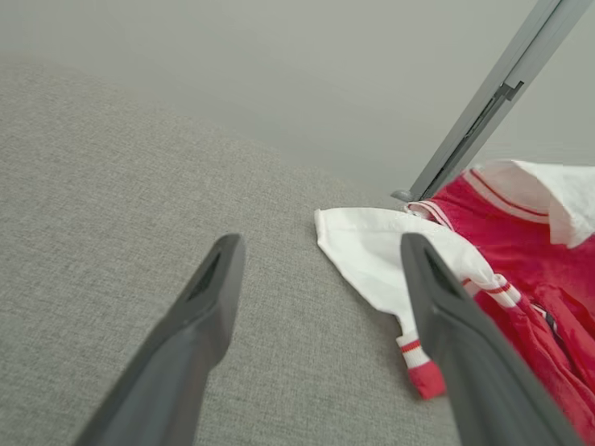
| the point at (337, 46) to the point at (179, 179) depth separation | 34cm |
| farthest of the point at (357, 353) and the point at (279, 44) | the point at (279, 44) |
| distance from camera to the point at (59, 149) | 26cm |
